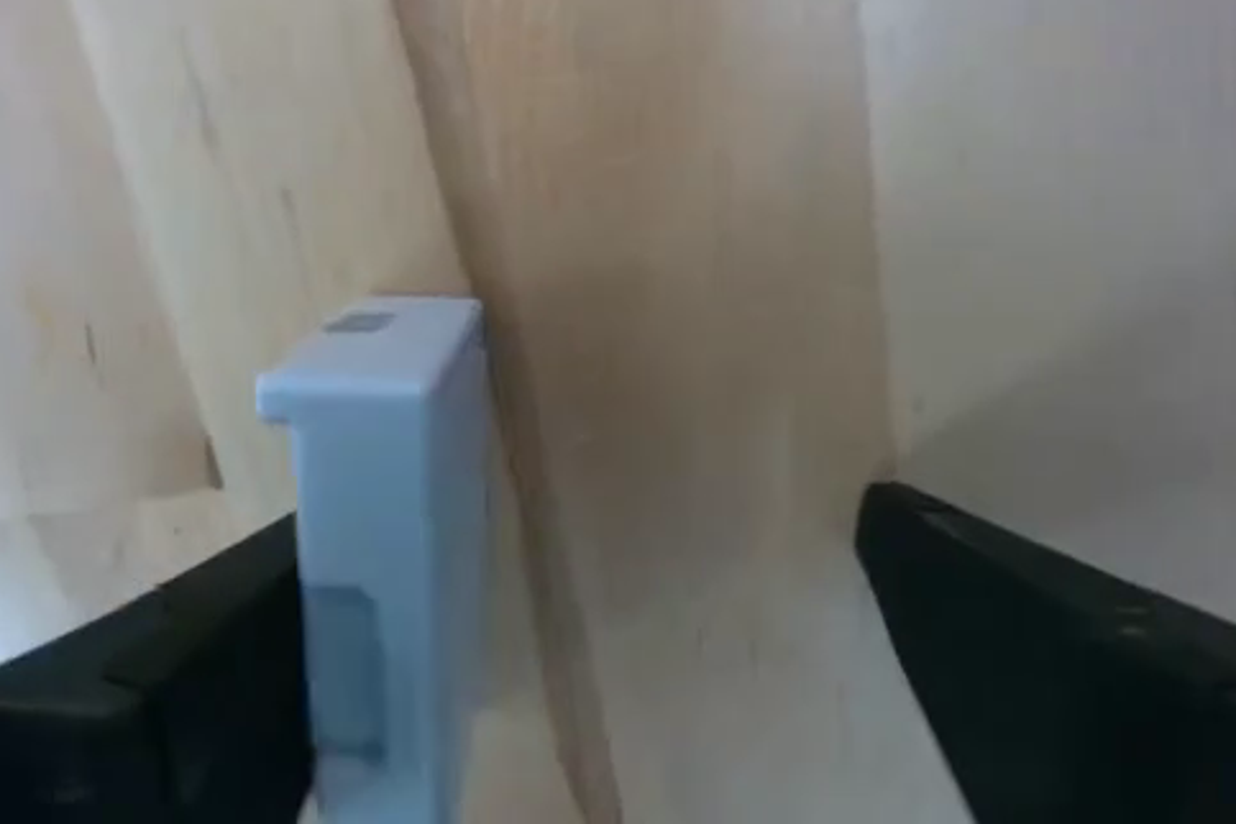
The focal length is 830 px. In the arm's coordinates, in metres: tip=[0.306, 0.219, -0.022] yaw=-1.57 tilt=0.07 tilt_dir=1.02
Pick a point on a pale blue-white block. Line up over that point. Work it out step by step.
Pale blue-white block: at (374, 554)
Spot straight below the gripper: (626, 515)
Gap right in the picture ≈ -0.022 m
Gap up in the picture ≈ 0.017 m (measured parallel to the ground, though from here the point appears below the landing spot)
Picture right, in the arm's axes = (cos(yaw), sin(yaw)) = (cos(-1.57), sin(-1.57)) = (0.001, -1.000)
Picture up, in the arm's axes = (-sin(yaw), cos(yaw)) = (1.000, 0.001)
Move = gap right × picture right + gap up × picture up = -0.022 × (0.001, -1.000) + 0.017 × (1.000, 0.001) = (0.017, 0.022) m
Goal = tip + move = (0.306, 0.219) + (0.017, 0.022) = (0.323, 0.241) m
Distance to move = √(0.017² + 0.022²) = 0.028 m
Lined up already (within 0.02 m)? 0.028 ≥ 0.02, so no
